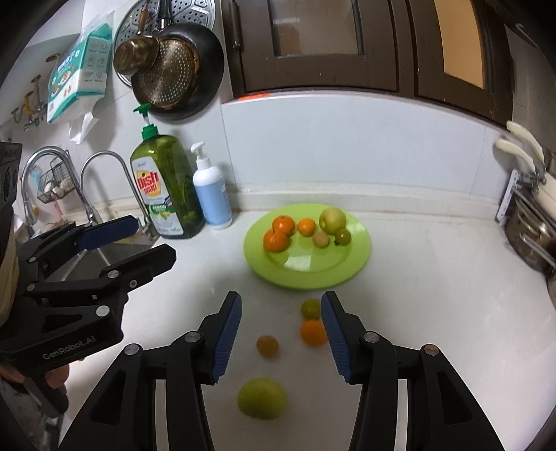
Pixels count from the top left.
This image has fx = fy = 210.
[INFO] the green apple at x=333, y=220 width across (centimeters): 5
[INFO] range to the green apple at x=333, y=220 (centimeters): 37
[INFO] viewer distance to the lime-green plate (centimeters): 34
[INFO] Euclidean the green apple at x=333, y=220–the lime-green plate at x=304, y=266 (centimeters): 10
